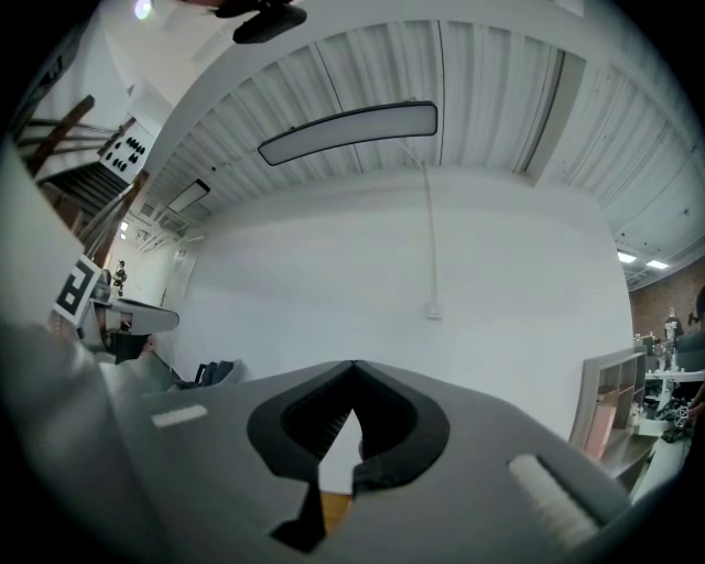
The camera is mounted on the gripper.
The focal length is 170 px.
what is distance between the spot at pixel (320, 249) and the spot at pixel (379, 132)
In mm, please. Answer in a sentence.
It comes to 844 mm.
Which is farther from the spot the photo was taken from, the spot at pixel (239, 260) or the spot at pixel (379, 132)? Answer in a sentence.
The spot at pixel (239, 260) is further away.
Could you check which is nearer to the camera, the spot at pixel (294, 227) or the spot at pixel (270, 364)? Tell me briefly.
the spot at pixel (270, 364)
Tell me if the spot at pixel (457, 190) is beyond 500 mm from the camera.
Yes.
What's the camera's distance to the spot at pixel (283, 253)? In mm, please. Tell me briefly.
Roughly 1285 mm from the viewpoint.
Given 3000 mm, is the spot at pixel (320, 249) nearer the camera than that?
Yes.
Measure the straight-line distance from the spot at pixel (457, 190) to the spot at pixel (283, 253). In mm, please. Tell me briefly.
roughly 1458 mm
